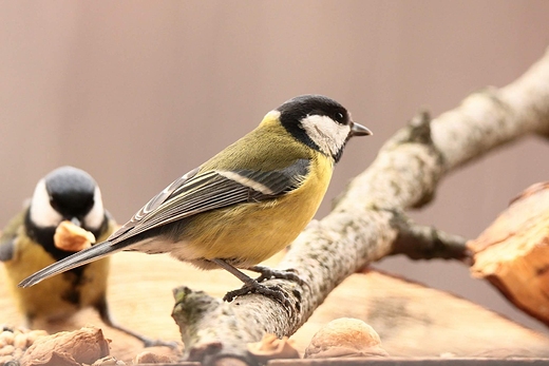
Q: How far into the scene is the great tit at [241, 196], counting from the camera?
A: 337 mm.
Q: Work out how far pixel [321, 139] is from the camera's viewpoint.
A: 372 mm.
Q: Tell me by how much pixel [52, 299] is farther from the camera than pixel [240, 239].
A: 70 mm.
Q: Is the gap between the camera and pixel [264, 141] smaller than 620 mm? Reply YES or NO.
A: YES.
